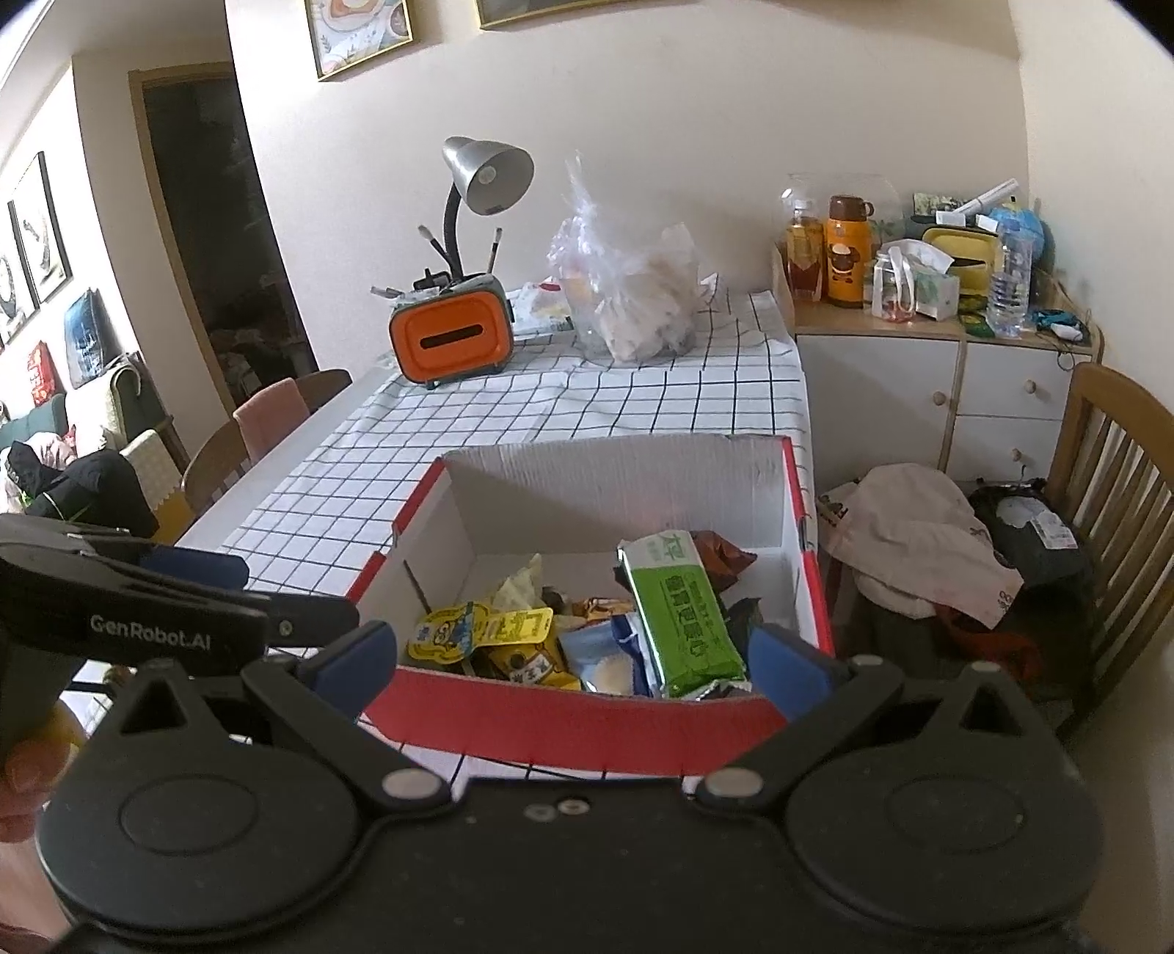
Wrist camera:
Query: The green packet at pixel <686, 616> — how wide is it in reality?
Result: That'd be about 4.5 cm.
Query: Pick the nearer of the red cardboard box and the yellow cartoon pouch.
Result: The red cardboard box sits closer.
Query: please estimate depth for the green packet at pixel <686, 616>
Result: Around 29.8 cm.
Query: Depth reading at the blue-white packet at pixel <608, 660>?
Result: Estimated at 31.8 cm.
